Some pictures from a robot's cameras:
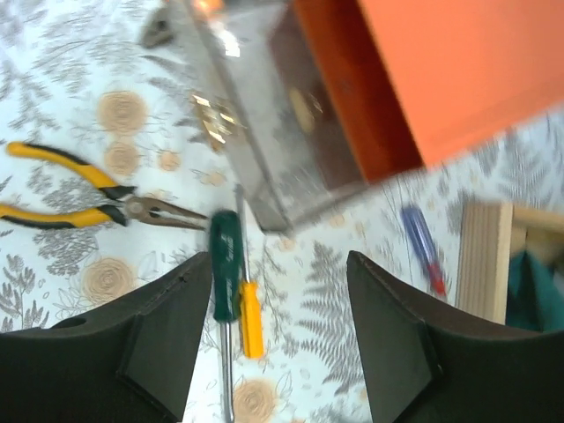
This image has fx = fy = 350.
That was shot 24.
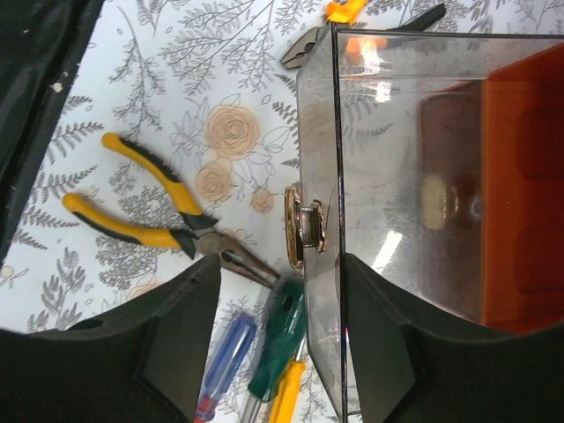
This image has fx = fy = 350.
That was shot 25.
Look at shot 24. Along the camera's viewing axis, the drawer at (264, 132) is 33.9 cm out.
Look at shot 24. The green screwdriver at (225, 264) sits 29.8 cm from the camera.
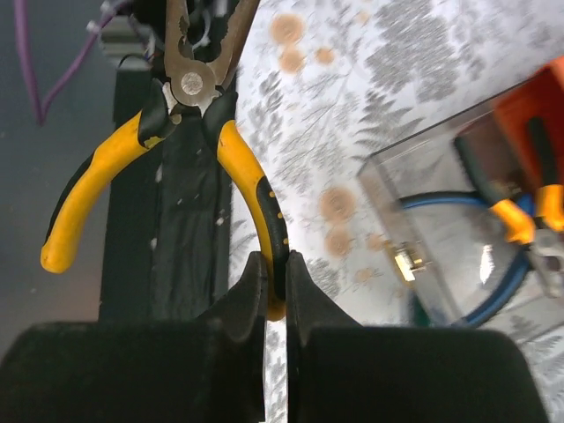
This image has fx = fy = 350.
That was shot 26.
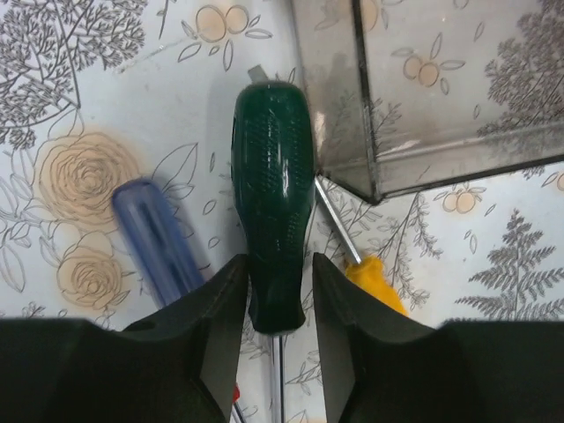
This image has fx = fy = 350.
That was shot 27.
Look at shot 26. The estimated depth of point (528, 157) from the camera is 29.4 cm.
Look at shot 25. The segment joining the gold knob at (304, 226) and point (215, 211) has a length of 11.9 cm.
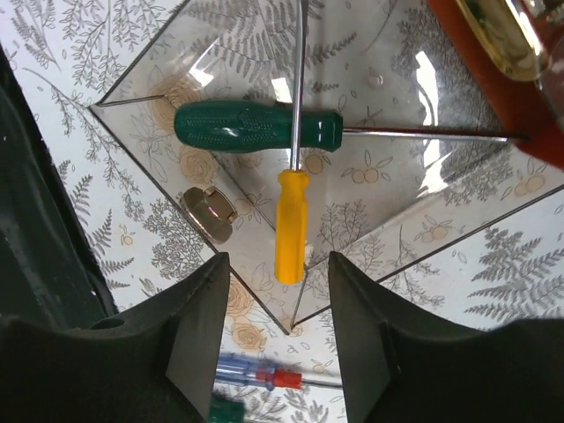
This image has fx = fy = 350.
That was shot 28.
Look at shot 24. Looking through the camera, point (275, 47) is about 33.0 cm away.
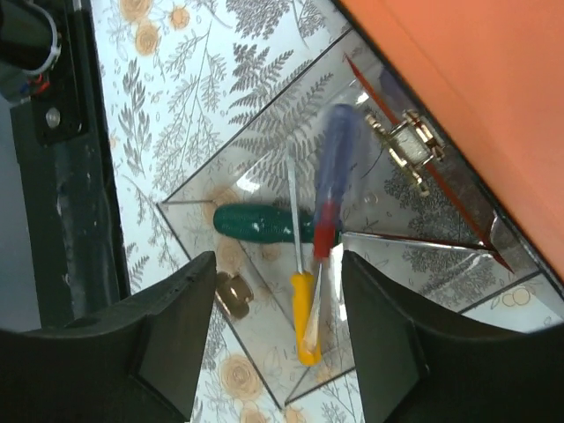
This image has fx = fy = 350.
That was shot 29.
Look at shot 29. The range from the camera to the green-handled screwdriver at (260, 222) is 25.2 cm.
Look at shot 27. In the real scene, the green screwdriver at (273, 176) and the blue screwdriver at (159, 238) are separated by 5.3 cm, point to point.
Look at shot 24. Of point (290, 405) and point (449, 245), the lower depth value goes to point (290, 405).
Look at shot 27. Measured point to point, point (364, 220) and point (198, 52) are 9.8 cm apart.
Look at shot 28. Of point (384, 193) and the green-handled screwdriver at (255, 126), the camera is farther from point (384, 193).
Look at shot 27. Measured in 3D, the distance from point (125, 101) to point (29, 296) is 9.1 cm.
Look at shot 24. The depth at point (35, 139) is 28.1 cm.
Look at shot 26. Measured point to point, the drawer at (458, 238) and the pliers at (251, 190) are 31.0 cm apart.
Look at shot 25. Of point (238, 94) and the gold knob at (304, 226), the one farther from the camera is point (238, 94).
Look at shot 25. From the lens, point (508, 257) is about 21.9 cm away.
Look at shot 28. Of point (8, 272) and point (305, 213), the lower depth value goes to point (305, 213).
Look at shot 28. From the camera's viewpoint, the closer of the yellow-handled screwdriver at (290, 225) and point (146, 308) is point (146, 308).
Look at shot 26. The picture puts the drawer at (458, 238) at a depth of 36.8 cm.
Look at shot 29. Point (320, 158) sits 25.9 cm from the camera.
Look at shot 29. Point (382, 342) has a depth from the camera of 8.9 cm.
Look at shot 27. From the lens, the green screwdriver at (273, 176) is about 11.9 cm away.
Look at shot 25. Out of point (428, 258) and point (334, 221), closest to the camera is point (334, 221).
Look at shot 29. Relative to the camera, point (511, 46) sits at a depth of 9.6 cm.
